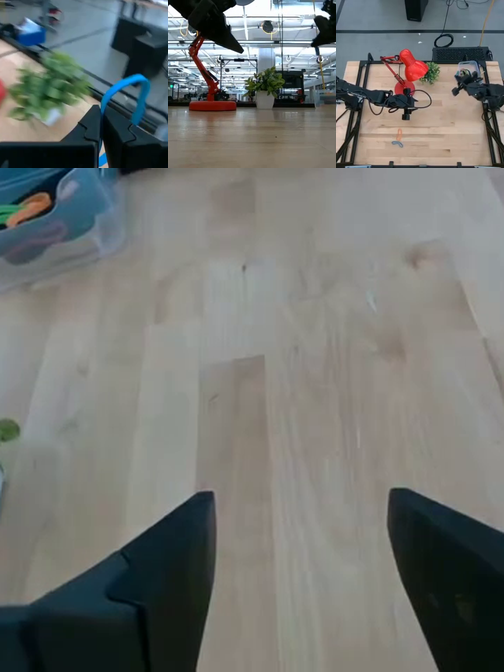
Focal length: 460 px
what's the side-to-side gap from the fingers to the bin at pixel (15, 224)
(Unit: m) Reply in plain English.
0.219 m left, approximately.
In the direction the gripper is pointing, how far off is the bin at pixel (15, 224)? (Unit: m) Reply in plain English.
Around 0.325 m to go.
Seen from my wrist camera, is the bin at pixel (15, 224) above or below my line, and how far? (Unit: m) Reply in plain English.
0.085 m up in the wrist view.
